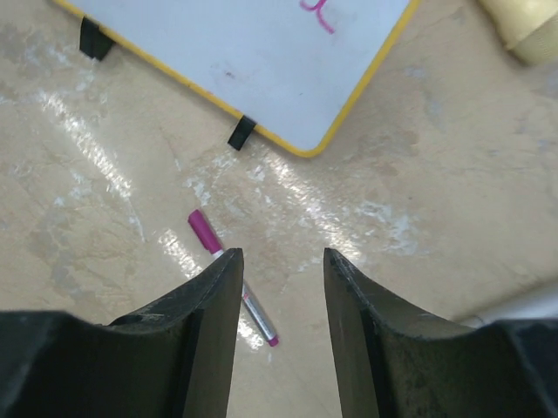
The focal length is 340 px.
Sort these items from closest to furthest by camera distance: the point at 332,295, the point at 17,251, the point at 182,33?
the point at 332,295 < the point at 182,33 < the point at 17,251

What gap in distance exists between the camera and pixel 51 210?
1.009 ft

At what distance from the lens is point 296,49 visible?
9.78 inches

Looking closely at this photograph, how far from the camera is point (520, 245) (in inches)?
12.94

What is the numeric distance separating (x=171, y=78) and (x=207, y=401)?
11.58 inches

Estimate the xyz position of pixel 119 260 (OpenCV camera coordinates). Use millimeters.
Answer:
(-151, 42, 311)

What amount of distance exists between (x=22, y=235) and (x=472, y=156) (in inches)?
16.72

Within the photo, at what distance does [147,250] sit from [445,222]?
0.28m

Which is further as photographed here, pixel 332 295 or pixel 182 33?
pixel 182 33

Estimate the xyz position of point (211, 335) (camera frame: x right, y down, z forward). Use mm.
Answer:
(-20, 33, 93)

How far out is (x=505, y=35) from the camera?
1.021ft

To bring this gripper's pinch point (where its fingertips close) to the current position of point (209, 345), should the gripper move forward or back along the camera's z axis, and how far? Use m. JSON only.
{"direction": "back", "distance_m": 0.059}

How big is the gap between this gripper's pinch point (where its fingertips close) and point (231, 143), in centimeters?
16.9

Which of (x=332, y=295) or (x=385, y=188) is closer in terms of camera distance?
(x=332, y=295)

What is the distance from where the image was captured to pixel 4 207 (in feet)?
1.00

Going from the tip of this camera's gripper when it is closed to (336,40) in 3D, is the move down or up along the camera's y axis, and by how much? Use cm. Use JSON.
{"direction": "up", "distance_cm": 13.9}

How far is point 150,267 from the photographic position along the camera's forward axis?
12.29 inches

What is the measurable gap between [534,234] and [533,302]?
67 millimetres

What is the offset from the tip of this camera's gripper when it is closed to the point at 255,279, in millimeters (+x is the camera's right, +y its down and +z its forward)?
(-26, 43, 168)

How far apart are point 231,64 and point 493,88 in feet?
0.82

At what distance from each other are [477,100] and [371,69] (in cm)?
15.0

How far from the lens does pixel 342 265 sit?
0.396 feet

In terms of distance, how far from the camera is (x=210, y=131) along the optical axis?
31.4 cm

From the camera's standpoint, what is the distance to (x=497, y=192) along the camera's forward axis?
32.7 centimetres

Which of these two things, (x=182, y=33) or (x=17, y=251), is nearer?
(x=182, y=33)

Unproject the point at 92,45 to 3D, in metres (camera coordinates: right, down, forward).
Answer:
(-0.162, -0.141, 0.284)

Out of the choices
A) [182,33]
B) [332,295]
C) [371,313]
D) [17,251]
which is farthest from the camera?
[17,251]
